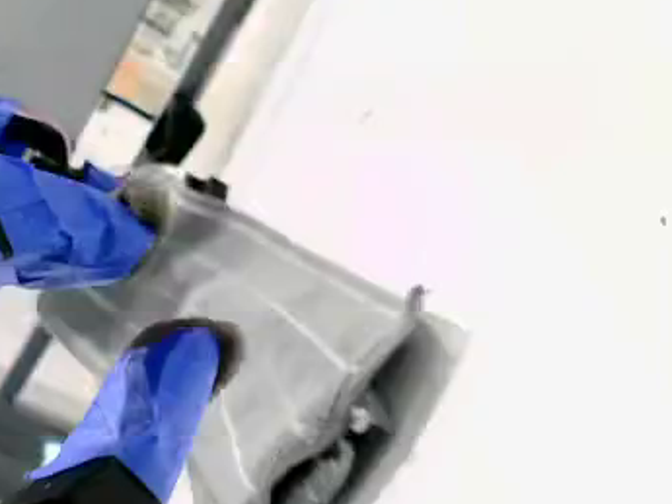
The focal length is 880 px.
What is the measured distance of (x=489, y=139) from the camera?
33.9 centimetres

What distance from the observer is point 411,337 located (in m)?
0.311

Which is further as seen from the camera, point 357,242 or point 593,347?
point 357,242

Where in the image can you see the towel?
(291, 349)

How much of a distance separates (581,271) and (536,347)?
0.024 metres

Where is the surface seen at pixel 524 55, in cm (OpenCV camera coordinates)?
(7.4, -7.7, 35.1)

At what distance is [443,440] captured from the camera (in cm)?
26.4

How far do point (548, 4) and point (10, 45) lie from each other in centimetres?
59.7

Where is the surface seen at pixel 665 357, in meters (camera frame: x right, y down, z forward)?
(0.075, 0.024, 0.208)

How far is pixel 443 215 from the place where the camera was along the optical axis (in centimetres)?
34.1

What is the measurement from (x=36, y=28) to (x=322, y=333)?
62.1 cm

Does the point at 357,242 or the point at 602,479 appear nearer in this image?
the point at 602,479

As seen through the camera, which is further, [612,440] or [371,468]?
[371,468]

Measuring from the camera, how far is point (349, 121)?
19.83 inches

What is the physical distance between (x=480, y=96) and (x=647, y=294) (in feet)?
0.531

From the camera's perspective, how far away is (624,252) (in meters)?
0.239

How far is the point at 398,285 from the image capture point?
34.3cm

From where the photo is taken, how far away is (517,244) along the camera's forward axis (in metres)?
0.285
